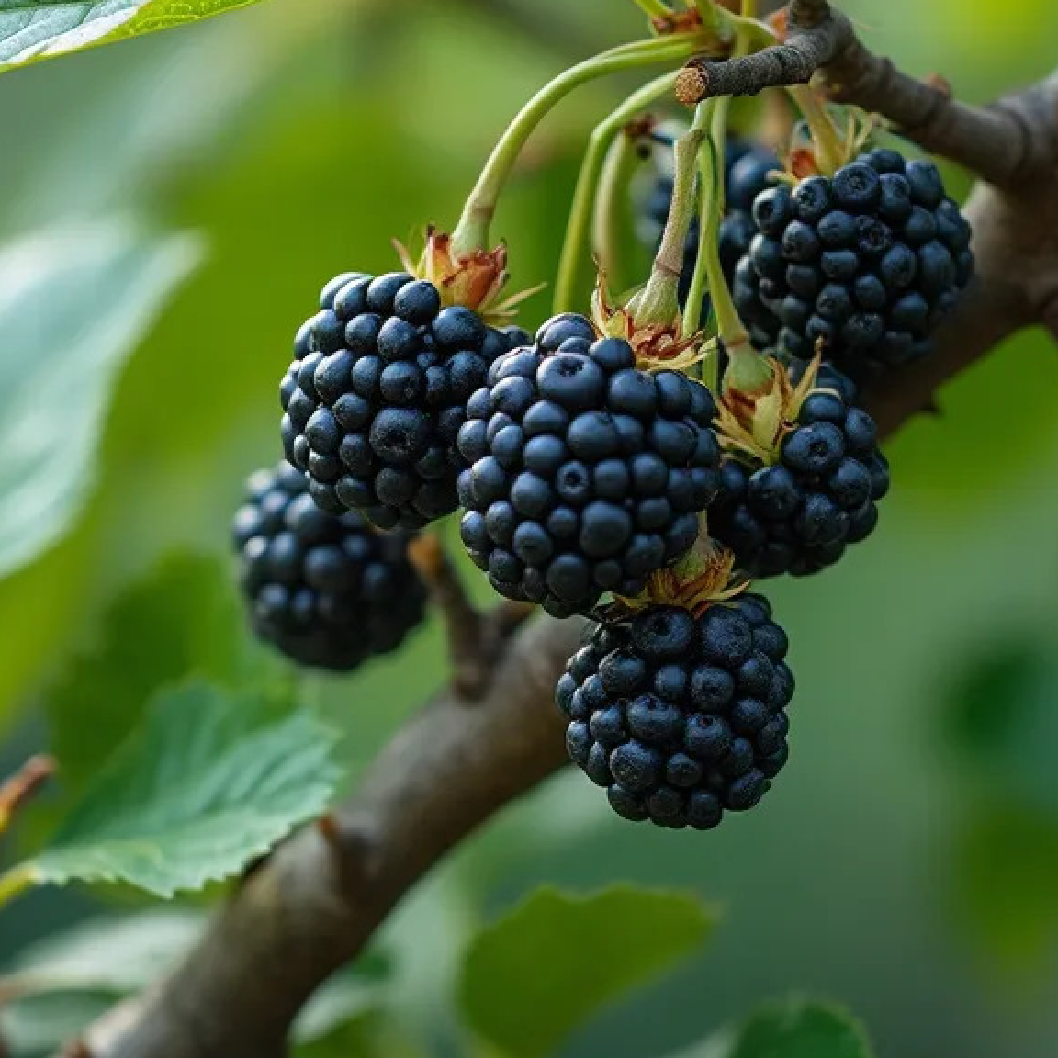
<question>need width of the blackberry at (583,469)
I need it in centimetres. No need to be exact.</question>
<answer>about 2 centimetres</answer>
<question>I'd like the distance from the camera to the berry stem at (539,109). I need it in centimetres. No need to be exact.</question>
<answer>about 24 centimetres</answer>
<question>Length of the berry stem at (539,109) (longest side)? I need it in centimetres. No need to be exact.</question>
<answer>about 3 centimetres</answer>
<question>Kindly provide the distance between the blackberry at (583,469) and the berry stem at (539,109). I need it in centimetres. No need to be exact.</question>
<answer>about 3 centimetres</answer>
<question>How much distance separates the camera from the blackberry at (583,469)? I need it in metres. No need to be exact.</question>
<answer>about 0.23 metres</answer>
